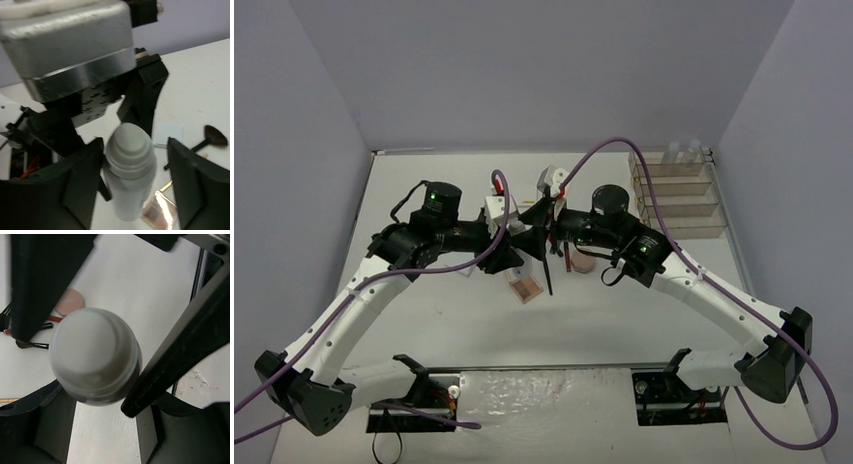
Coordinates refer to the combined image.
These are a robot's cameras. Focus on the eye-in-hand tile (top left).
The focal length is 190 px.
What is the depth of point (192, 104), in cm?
57.5
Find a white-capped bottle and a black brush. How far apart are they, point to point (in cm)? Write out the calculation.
White-capped bottle: pixel (127, 189), depth ≈ 13.6 cm
Black brush: pixel (209, 139), depth ≈ 49.4 cm
Gap in the image plane ≈ 20.0 cm
Depth gap = 49.4 - 13.6 = 35.8 cm
Total distance = √(gap in the image plane² + depth gap²) = √(20.0² + 35.8²) = 41.0 cm
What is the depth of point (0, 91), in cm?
66.1
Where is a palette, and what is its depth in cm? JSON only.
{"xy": [158, 211], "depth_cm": 41.1}
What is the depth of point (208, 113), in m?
0.55
